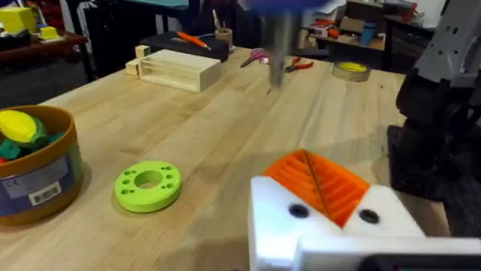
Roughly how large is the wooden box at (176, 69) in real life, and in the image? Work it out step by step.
Real span ≈ 20.7 cm
Edges: (140, 62), (219, 78)
Apparent span = sqrt((219 - 140)^2 + (78 - 62)^2) = 81 px
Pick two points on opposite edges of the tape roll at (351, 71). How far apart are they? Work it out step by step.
Real span ≈ 10.1 cm
Edges: (333, 67), (368, 76)
Apparent span = sqrt((368 - 333)^2 + (76 - 67)^2) = 36 px
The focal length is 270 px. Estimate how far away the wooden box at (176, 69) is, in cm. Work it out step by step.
Distance = focal length * real span / apparent span = 270 * 20.7 / 81 = 69.0 cm
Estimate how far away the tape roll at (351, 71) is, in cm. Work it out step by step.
Distance = focal length * real span / apparent span = 270 * 10.1 / 36 = 75.8 cm
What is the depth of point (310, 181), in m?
0.138
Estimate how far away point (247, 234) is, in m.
0.335
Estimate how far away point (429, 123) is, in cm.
38.0
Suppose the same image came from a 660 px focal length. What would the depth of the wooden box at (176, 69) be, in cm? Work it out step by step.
Distance = focal length * real span / apparent span = 660 * 20.7 / 81 = 168.7 cm
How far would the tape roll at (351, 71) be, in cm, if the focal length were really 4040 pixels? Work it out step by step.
Distance = focal length * real span / apparent span = 4040 * 10.1 / 36 = 1133.4 cm
